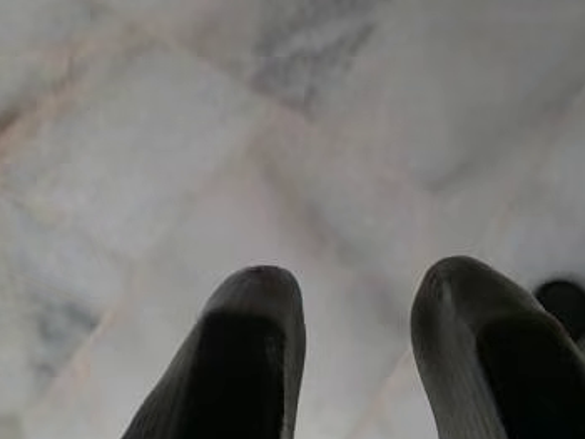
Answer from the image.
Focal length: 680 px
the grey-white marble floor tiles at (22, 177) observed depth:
0.79 m
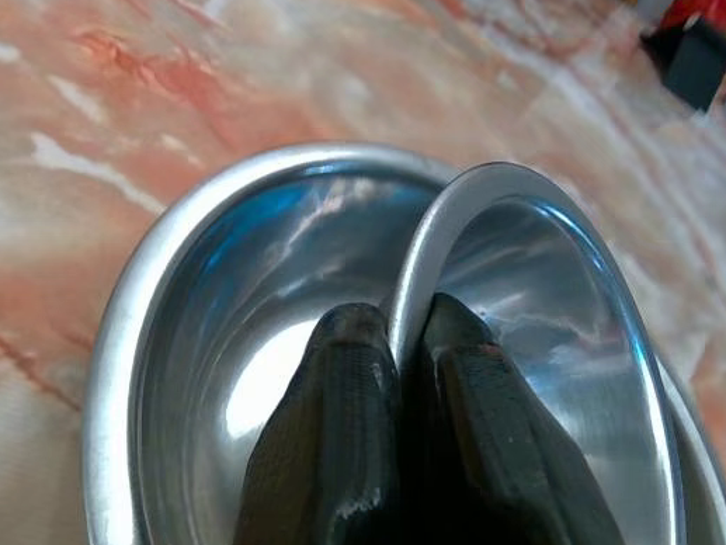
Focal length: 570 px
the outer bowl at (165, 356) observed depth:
0.13 m
